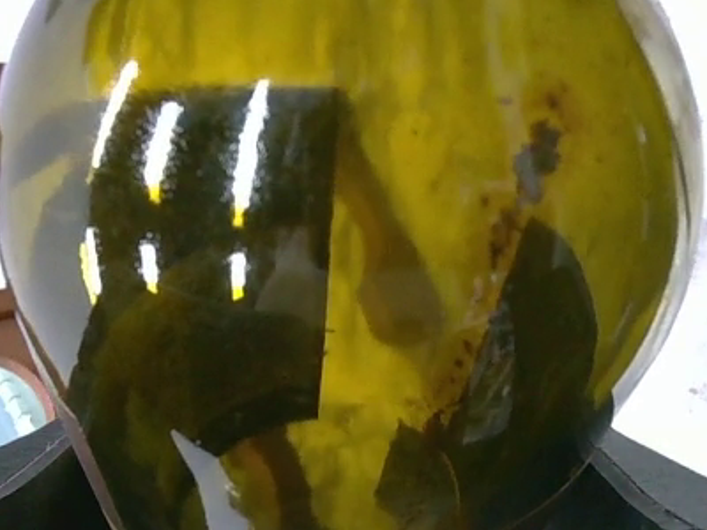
<question>How far does the camera sit from the spot at pixel x=683, y=426 (millimeters)? Return JSON.</question>
<answer>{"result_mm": 260}</answer>
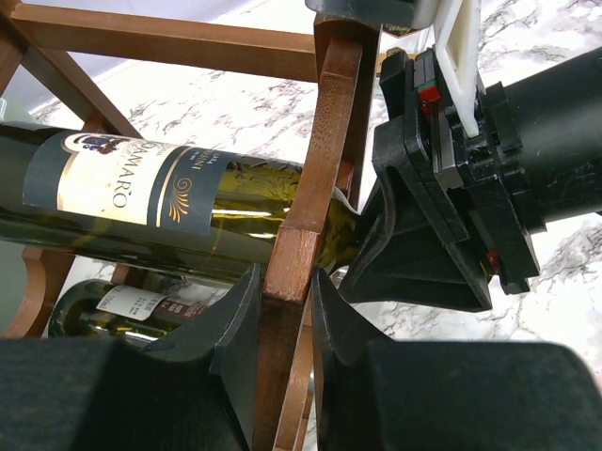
<question>How far does the camera sit from the spot at pixel x=226, y=89 (millimeters)? Return JSON.</question>
<answer>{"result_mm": 484}</answer>
